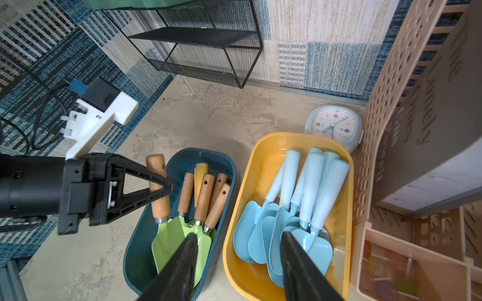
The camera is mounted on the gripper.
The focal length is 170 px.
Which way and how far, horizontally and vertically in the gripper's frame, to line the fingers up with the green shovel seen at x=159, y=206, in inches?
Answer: left: 4.7, down: 3.8
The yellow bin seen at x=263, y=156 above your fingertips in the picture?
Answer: yes
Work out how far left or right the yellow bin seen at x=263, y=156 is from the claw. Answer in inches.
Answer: right: 2.0
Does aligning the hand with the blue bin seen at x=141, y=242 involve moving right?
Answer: no
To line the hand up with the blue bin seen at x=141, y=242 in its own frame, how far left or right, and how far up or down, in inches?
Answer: left: 7.3, down: 8.1
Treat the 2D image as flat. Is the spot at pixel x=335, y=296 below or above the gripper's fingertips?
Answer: below
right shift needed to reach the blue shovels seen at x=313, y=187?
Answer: yes
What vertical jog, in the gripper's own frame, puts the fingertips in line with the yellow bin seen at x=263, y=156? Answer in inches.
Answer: down: 3.2
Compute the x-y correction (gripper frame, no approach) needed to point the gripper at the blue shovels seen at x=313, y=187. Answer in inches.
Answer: right: 4.6, down: 3.3
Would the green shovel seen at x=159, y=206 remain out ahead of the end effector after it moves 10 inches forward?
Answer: no
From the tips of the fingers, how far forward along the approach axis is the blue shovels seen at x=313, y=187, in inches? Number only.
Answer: 6.0
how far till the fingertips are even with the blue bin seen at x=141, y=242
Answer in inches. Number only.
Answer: 5.9
